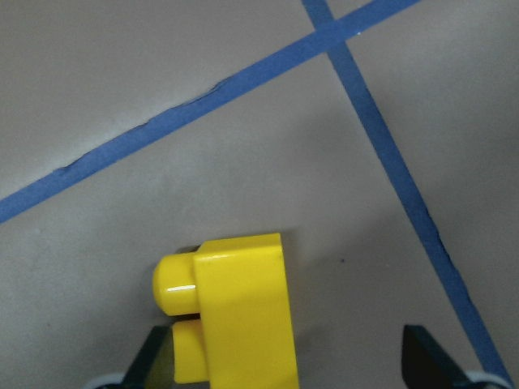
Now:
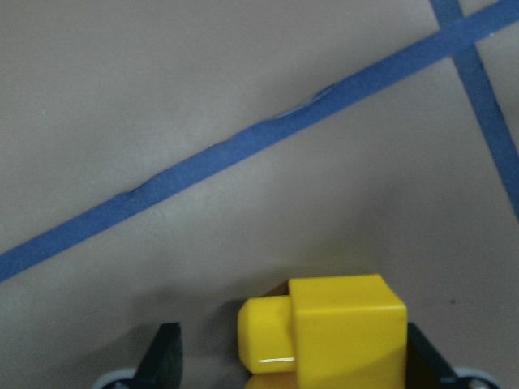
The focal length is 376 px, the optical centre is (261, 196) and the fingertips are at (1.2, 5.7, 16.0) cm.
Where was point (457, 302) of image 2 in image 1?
[346, 261]
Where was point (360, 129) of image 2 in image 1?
[254, 112]
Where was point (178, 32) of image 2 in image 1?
[103, 37]
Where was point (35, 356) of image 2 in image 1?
out of view
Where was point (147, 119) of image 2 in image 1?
[78, 108]
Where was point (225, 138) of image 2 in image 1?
[143, 122]
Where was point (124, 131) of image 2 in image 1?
[60, 118]
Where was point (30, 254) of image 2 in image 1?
out of view
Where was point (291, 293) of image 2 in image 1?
[198, 248]
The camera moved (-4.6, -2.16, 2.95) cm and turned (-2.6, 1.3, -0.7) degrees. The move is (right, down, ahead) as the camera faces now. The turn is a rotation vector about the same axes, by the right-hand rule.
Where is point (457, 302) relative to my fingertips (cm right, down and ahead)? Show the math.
In image 1: (346, 261)
Lens distortion: small
Without the rotation = (346, 261) rotated by (2.6, -1.3, 0.7) degrees = (336, 244)
Shift in x = 336 - 457 = -121 px
Pixels from centre = 336 - 261 = 75 px
Depth = (focal length × move right - pixels from centre × move ahead) / shift = (376 × (-4.6) - 75 × 2.95) / (-121) = (-1729.6 - 221.25) / (-121) = -1950.85 / (-121) = 16.1 cm
Right of the camera = (x - centre x) × depth / focal length = (457 - 261) × 16.1 / 376 = 8.4 cm
Down from the camera = (y - centre y) × depth / focal length = (302 - 196) × 16.1 / 376 = 4.5 cm
From the fingertips = (right, down, depth) - fingertips = (8.4, 4.5, 16.1) - (1.2, 5.7, 16.0) = (7.2, -1.2, 0.1) cm
Between the fingers? no
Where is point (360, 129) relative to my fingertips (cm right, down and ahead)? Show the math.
In image 1: (254, 112)
Lens distortion: small
Without the rotation = (254, 112) rotated by (2.6, -1.3, 0.7) degrees = (246, 94)
Shift in x = 246 - 360 = -114 px
Pixels from centre = 246 - 261 = -15 px
Depth = (focal length × move right - pixels from centre × move ahead) / shift = (376 × (-4.6) - (-15) × 2.95) / (-114) = (-1729.6 - (-44.25)) / (-114) = -1685.35 / (-114) = 14.8 cm
Right of the camera = (x - centre x) × depth / focal length = (360 - 261) × 14.8 / 376 = 3.9 cm
Down from the camera = (y - centre y) × depth / focal length = (129 - 196) × 14.8 / 376 = -2.6 cm
From the fingertips = (right, down, depth) - fingertips = (3.9, -2.6, 14.8) - (1.2, 5.7, 16.0) = (2.7, -8.3, -1.2) cm
Between the fingers? no
